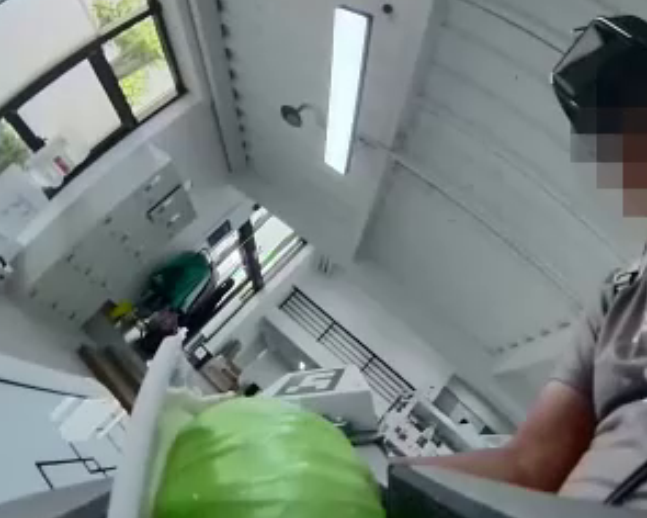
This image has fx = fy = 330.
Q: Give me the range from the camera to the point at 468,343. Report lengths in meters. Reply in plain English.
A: It's roughly 3.58 m from the lens.
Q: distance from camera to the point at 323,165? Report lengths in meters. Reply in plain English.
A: 3.30 m from the camera.
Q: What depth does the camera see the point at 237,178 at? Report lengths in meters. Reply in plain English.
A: Estimated at 4.30 m.
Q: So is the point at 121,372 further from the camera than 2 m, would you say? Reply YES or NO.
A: YES
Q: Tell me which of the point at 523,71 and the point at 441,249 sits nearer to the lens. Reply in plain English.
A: The point at 523,71 is closest.
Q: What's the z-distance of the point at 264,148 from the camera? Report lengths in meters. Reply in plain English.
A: 3.79 m from the camera.
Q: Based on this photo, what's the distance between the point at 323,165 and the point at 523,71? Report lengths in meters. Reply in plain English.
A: 2.03 m
